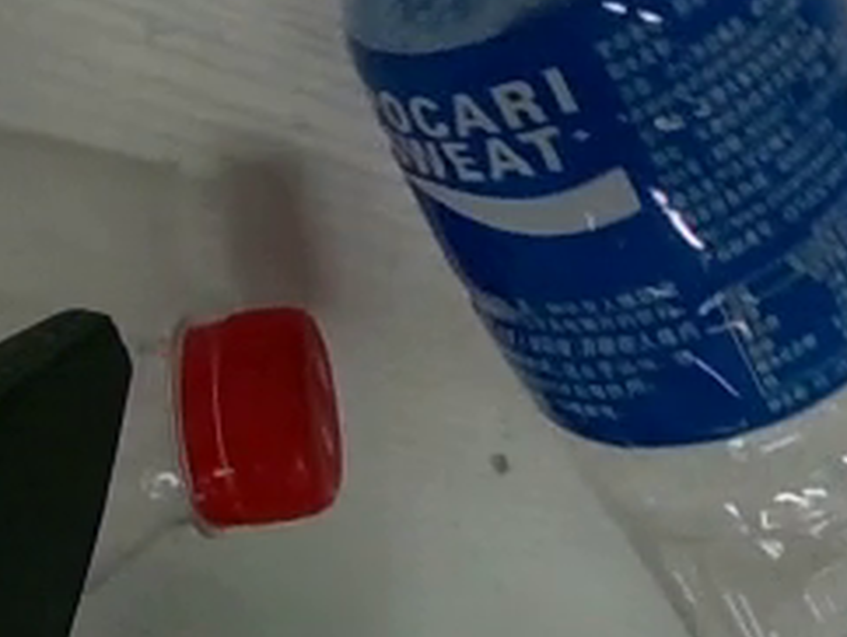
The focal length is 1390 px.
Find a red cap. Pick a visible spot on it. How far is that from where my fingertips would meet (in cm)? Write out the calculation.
Where the fingertips would meet: at (514, 336), depth ≈ 14.9 cm
Red cap: at (257, 407), depth ≈ 20.1 cm
Forward = object depth - fingertip depth = 20.1 - 14.9 = 5.2 cm
Right of the fingertips ≈ -3.9 cm
Down from the fingertips ≈ 1.7 cm
Total distance = √(forward² + right² + down²) = √(5.2² + (-3.9)² + 1.7²) = 6.7 cm
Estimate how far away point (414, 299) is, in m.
0.240
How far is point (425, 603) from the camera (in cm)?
27.3
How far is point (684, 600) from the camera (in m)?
0.279
